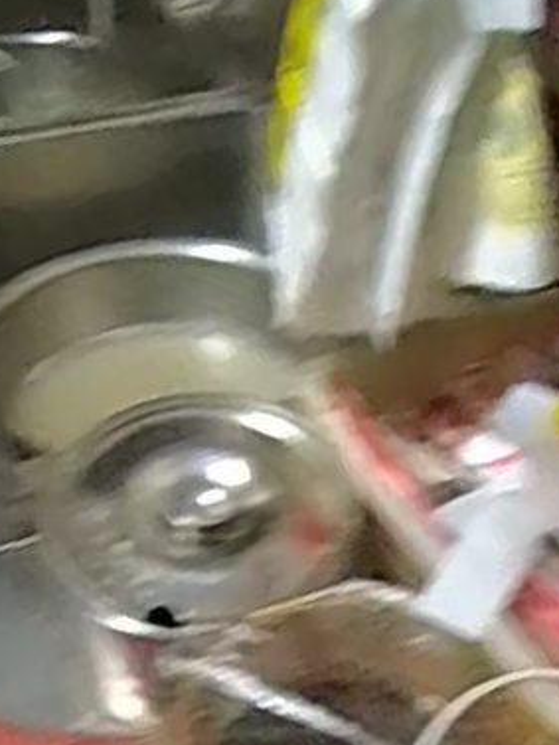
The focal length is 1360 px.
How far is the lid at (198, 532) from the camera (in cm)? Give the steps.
Opposite edges: (35, 517), (363, 517)
Physical size ≈ 19.1 cm
Size in pixels = 363 − 35 = 328 px
Depth = focal length × physical size ÷ size in pixels = 1360 × 19.1 ÷ 328 = 79.2 cm
